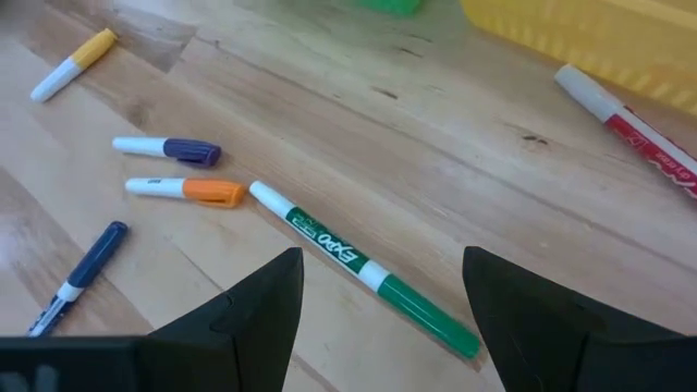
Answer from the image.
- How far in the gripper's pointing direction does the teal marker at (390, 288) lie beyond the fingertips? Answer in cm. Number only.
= 4
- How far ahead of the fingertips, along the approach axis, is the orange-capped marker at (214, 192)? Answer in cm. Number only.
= 9
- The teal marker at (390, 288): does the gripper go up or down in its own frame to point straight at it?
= down
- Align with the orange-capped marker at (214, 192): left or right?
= left
